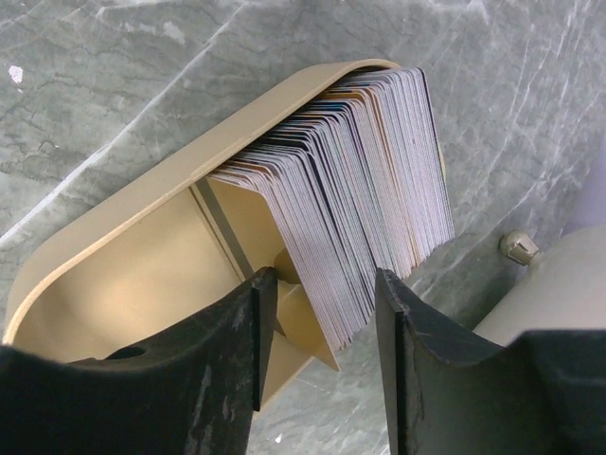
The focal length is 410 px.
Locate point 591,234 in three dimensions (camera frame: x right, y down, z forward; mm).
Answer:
(215, 5, 286)

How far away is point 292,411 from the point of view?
0.829 ft

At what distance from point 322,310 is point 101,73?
11.9cm

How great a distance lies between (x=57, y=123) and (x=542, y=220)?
0.381 metres

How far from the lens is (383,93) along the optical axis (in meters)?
0.152

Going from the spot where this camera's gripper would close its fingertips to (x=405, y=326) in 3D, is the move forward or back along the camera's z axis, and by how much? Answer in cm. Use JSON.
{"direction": "back", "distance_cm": 6.3}

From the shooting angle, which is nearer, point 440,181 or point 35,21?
point 35,21

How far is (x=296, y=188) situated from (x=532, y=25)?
0.846ft

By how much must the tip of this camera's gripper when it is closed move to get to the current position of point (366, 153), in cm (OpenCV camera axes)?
(1.6, -4.6, 0.5)

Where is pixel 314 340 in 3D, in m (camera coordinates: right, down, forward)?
(0.005, 0.048, 0.174)

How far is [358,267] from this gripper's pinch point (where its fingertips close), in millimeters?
23

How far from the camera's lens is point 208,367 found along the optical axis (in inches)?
2.88

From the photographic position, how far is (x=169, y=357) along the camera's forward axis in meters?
0.072

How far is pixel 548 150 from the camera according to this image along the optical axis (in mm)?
341

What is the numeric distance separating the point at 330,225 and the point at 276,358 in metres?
0.073

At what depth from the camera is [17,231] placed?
6.06 inches

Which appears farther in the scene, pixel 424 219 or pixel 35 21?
pixel 424 219

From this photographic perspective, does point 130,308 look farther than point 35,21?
Yes

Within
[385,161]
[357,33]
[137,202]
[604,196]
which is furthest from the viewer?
[604,196]

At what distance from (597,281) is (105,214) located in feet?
0.896

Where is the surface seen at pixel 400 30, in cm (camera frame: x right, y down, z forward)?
(5.3, -10.8, 22.0)

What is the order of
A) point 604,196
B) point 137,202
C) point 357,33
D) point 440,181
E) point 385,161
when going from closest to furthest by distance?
1. point 137,202
2. point 385,161
3. point 440,181
4. point 357,33
5. point 604,196

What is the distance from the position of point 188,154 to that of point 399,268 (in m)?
0.099

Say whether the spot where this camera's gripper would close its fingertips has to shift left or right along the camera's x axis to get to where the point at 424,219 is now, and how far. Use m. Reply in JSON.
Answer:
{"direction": "right", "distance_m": 0.047}

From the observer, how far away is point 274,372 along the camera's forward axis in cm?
18.4

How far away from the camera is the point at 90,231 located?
0.136 meters

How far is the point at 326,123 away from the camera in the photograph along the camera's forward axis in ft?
0.470
